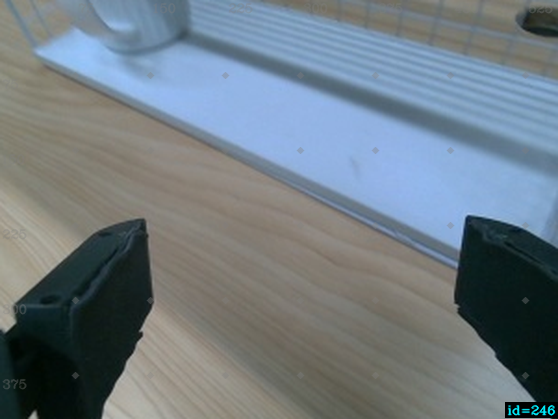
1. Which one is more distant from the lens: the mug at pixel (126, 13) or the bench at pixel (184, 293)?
It's the mug.
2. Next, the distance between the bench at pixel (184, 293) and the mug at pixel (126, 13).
Around 8.3 inches, point to point.
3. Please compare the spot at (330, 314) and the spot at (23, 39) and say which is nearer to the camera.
The spot at (330, 314), by the look of it.
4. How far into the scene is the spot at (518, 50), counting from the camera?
Maybe 11.9 inches.
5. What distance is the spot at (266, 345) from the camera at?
7.3 inches, roughly.
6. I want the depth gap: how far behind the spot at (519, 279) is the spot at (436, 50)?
8.7 inches, approximately.
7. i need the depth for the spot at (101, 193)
It's 9.8 inches away.
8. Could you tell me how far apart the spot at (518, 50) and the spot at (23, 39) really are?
Looks like 17.0 inches.
